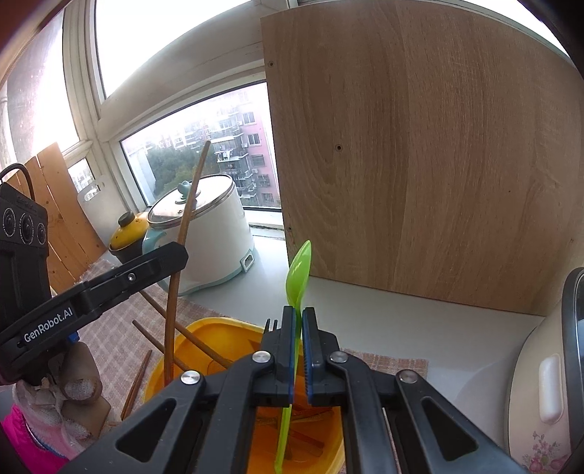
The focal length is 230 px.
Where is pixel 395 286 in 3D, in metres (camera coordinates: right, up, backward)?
(0.158, -0.074, -0.313)

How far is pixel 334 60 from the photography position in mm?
200

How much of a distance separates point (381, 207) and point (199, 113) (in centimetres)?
43.7

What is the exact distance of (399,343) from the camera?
0.823 ft

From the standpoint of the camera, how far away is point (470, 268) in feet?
0.790

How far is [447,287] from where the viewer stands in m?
0.271

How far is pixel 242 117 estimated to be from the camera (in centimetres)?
40.8

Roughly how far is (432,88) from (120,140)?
2.757ft

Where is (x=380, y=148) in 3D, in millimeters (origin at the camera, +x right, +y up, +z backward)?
(102, 104, -234)

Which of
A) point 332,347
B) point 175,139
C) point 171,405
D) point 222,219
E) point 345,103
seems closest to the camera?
point 171,405

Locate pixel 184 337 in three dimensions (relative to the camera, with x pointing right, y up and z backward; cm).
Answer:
(-8.7, -8.0, -15.5)

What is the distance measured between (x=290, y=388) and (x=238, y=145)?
0.479 meters

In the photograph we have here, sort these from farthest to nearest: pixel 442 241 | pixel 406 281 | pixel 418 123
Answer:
pixel 406 281 → pixel 442 241 → pixel 418 123

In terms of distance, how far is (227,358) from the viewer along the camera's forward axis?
0.181 m

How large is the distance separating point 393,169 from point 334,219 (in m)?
0.107

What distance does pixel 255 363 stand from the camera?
72 millimetres

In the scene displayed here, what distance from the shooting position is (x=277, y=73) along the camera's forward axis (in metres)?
0.235

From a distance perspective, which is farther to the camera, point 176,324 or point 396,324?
point 396,324

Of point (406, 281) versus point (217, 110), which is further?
point (217, 110)

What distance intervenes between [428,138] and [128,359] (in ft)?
1.802

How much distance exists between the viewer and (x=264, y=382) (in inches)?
2.65

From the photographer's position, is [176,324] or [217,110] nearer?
[176,324]
